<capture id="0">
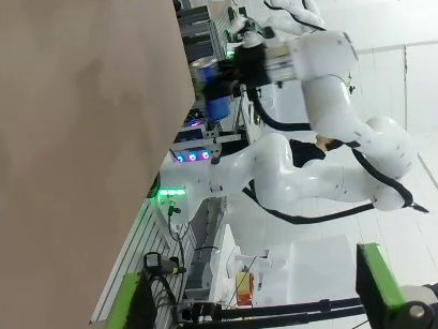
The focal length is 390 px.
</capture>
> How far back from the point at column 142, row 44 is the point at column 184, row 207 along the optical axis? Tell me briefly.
About 298 mm further away.
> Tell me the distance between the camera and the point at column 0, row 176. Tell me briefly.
That's 354 mm.
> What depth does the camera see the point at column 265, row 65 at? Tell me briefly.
720 mm.
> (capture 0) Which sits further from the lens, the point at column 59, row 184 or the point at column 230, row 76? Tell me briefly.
The point at column 230, row 76, I'd say.
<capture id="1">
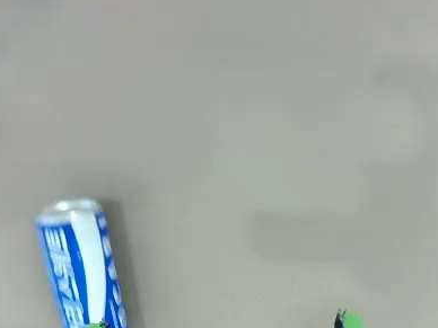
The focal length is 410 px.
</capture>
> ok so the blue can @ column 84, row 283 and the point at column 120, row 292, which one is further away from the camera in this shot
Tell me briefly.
My answer is the point at column 120, row 292.
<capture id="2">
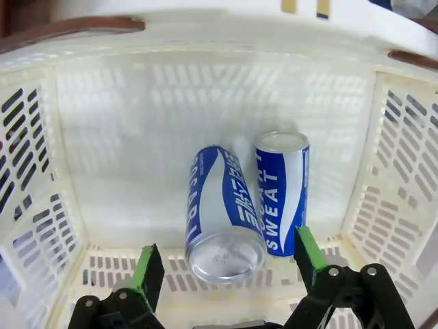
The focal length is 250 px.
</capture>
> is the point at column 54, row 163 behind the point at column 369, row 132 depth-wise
nope
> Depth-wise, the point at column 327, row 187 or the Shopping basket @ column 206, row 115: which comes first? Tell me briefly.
That would be the Shopping basket @ column 206, row 115.
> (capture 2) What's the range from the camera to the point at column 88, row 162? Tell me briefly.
That's 239 mm.
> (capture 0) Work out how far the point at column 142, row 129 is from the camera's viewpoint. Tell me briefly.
742 mm or so.
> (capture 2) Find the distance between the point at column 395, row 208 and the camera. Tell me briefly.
225 mm from the camera.
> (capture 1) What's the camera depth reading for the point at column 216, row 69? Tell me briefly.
I'd say 248 mm.
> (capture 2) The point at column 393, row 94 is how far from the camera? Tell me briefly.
It's roughly 215 mm from the lens.
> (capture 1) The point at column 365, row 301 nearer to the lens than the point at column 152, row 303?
yep
